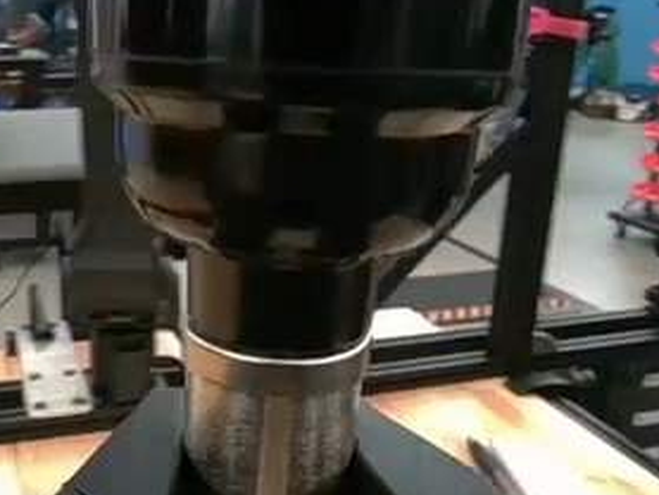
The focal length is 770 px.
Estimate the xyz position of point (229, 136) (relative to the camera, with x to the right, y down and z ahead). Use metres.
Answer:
(-0.008, -0.009, 0.064)

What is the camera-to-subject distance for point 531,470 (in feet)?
1.820

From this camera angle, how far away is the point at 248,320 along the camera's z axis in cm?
7.2

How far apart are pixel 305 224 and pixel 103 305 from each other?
0.494 metres

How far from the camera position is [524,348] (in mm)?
664

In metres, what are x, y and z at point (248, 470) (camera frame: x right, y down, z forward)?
(-0.008, 0.022, 0.076)

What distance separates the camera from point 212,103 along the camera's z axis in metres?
0.062

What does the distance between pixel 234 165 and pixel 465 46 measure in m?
0.021

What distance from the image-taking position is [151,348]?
0.549 meters

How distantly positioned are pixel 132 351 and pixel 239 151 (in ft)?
1.647

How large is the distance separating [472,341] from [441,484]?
0.637 meters

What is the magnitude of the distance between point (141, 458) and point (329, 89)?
0.138 feet

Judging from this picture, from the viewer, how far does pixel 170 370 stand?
0.562 m

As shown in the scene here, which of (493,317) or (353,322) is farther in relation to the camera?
(493,317)

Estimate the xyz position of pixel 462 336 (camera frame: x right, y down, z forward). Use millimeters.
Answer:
(112, 79, 701)

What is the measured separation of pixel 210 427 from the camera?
76mm

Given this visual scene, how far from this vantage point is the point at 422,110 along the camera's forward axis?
6.5cm

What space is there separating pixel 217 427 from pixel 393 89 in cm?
3.7

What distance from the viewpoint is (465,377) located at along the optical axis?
664mm

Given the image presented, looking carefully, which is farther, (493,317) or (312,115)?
(493,317)

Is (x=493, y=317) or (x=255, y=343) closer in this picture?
(x=255, y=343)
